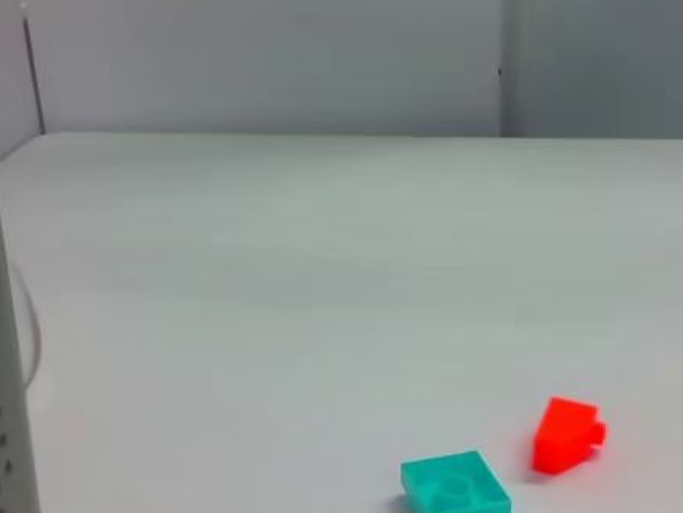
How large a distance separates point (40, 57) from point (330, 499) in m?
0.561

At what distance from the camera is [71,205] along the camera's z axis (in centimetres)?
65.9

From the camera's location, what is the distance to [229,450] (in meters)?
0.398

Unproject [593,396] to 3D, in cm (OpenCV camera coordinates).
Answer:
(11.0, 6.1, 42.9)

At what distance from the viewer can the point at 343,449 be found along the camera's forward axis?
39.7 centimetres

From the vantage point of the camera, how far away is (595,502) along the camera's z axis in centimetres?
36.6

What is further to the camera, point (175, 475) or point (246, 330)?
point (246, 330)

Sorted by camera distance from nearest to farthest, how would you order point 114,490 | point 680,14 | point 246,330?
point 114,490 < point 246,330 < point 680,14

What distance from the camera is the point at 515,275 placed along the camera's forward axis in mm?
542

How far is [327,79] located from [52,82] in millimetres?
234

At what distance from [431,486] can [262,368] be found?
0.124 meters

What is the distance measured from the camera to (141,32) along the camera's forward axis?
2.588 ft

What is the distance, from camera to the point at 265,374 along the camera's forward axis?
0.452 metres

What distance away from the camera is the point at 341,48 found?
0.791 meters

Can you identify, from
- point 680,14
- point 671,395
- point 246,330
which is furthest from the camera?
point 680,14

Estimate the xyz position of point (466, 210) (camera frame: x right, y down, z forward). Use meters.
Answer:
(0.081, -0.030, 0.629)

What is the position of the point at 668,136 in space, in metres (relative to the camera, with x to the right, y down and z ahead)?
(0.273, -0.101, 0.820)

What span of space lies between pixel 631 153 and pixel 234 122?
0.323 meters

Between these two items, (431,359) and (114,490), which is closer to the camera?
(114,490)

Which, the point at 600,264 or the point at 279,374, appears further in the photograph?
the point at 600,264

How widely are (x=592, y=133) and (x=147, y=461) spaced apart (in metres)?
0.548

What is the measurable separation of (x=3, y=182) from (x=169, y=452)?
38.4 centimetres

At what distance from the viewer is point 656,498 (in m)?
0.367
